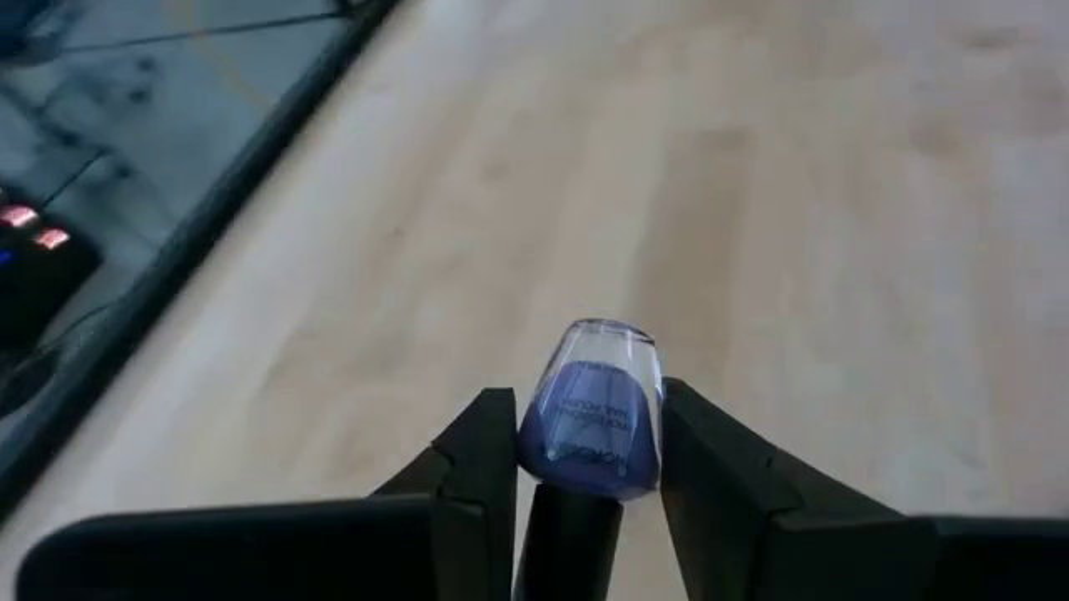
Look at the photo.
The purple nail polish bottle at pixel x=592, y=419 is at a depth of eighty-nine millimetres.
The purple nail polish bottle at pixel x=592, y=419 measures twenty-two millimetres across.
